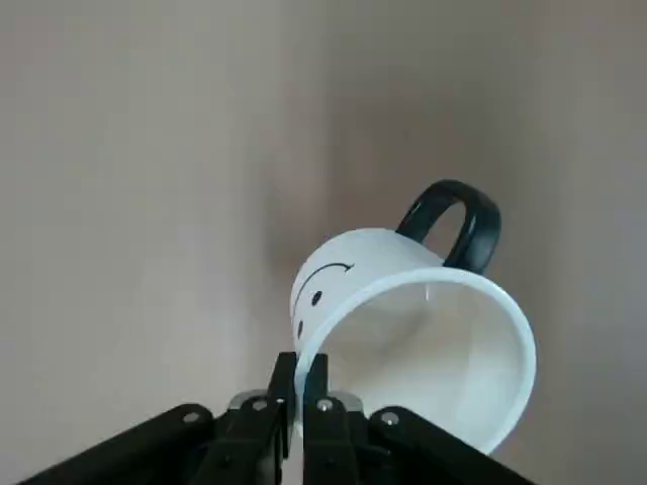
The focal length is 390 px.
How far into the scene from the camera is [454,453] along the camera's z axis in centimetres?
8.9

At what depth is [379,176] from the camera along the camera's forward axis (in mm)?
272

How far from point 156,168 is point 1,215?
111 mm

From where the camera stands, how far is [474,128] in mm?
270

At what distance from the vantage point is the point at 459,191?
15.7cm

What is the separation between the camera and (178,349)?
282mm

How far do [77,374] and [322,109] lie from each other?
0.257 metres

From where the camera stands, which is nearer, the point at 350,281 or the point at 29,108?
the point at 350,281

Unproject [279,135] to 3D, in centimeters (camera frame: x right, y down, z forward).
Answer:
(-3.1, -7.6, 26.6)

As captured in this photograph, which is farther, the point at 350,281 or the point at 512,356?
the point at 512,356

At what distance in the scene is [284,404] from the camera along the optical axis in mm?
117

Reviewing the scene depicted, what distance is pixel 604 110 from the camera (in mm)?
273

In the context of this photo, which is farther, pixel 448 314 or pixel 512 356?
pixel 448 314

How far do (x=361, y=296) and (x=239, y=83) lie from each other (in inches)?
7.56

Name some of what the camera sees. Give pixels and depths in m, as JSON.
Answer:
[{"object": "mug", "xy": [409, 318], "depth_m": 0.212}]

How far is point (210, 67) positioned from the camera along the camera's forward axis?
0.847 ft

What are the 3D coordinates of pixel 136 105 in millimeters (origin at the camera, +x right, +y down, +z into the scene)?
(-125, -95, 259)

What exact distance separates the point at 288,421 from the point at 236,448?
42 mm
